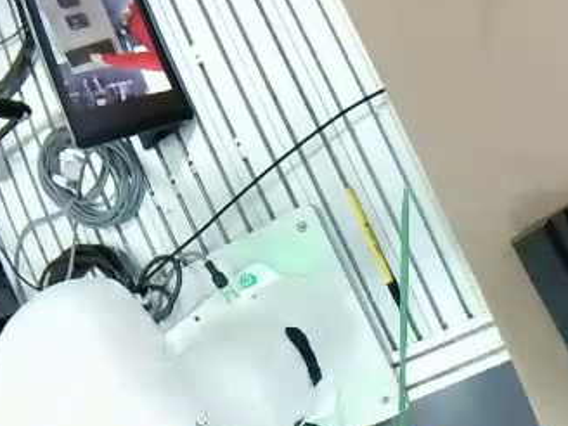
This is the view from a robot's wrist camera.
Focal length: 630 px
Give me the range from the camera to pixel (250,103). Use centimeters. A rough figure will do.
68 cm from the camera.
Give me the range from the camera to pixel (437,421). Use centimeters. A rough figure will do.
137 cm from the camera.
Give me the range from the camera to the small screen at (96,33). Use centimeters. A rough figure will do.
65 cm from the camera.
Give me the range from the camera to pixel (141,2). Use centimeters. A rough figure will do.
70 cm from the camera.
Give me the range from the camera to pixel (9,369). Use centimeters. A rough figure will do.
30 cm from the camera.
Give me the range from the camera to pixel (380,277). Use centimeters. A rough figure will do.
64 cm from the camera.
